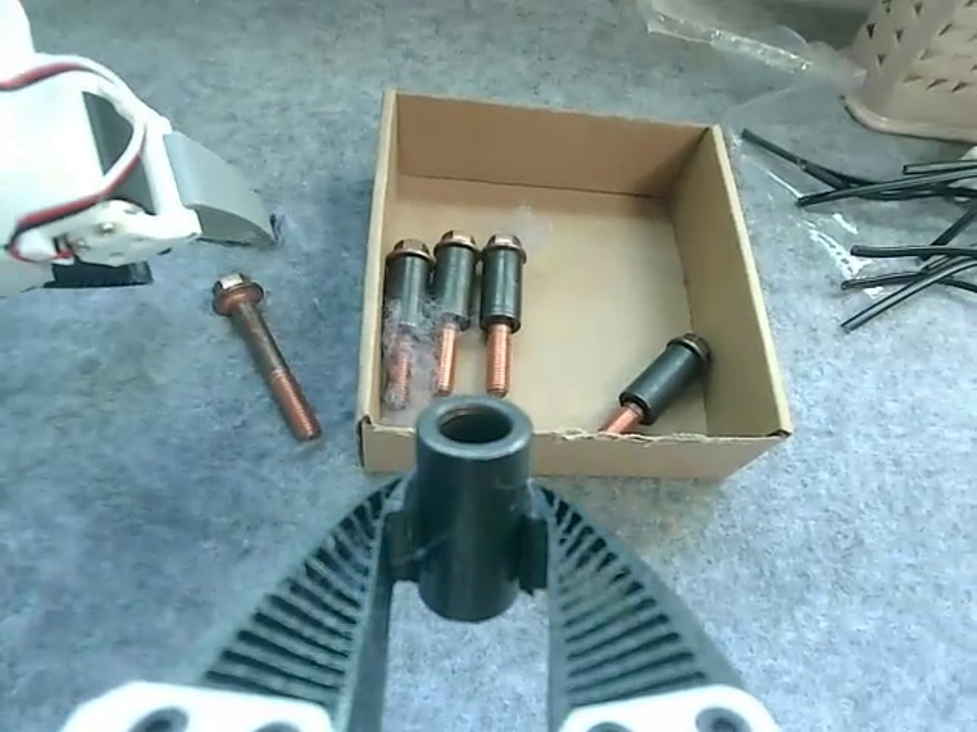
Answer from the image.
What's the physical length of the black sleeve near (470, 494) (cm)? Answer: Somewhere around 3.9 centimetres.
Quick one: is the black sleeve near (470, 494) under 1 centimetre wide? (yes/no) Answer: No.
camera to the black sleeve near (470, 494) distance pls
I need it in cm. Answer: Maybe 10.8 centimetres.
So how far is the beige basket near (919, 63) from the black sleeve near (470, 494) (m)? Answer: Close to 0.399 metres.
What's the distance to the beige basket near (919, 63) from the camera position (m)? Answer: 0.375 metres or so.
